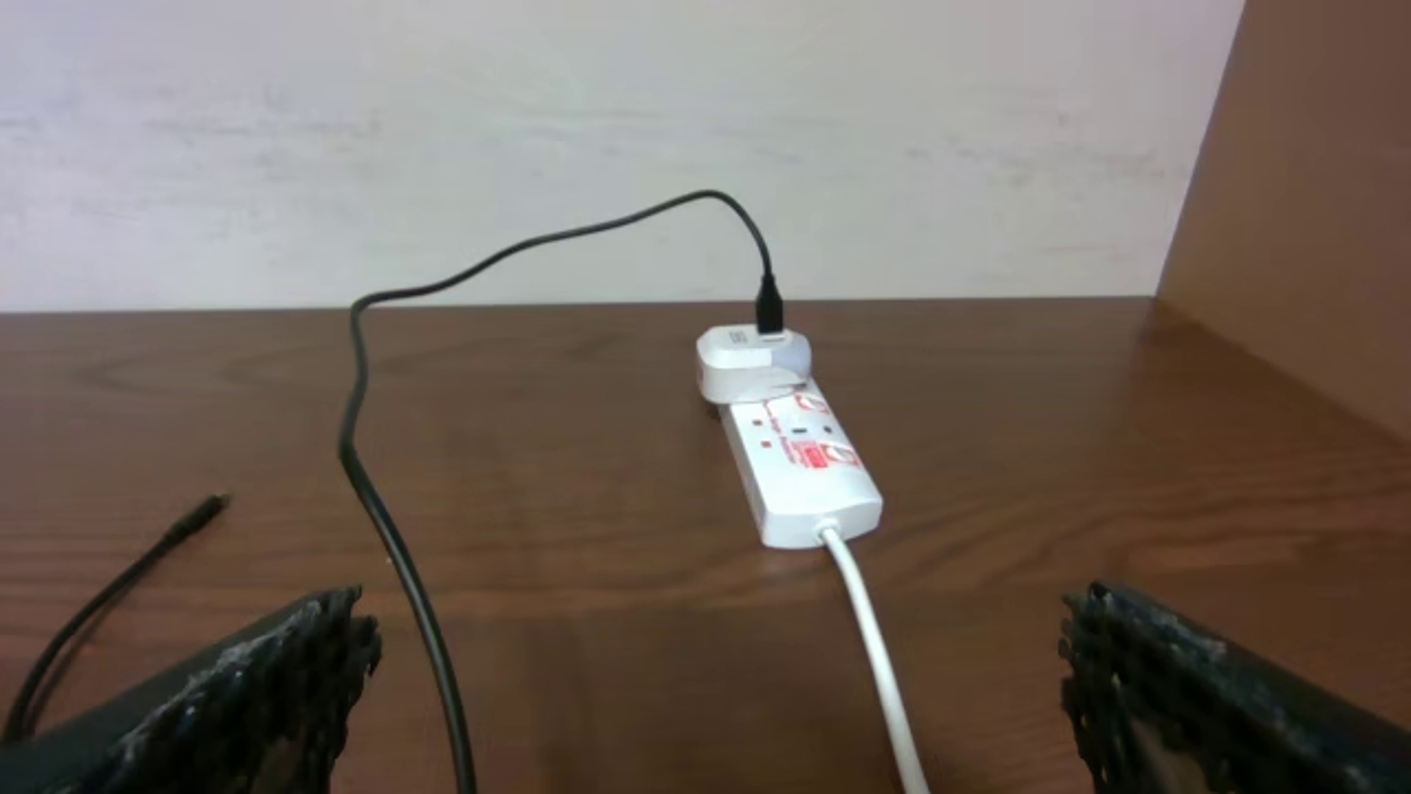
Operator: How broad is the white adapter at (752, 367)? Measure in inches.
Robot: Something like 1.7 inches.
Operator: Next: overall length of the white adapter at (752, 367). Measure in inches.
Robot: About 2.7 inches.
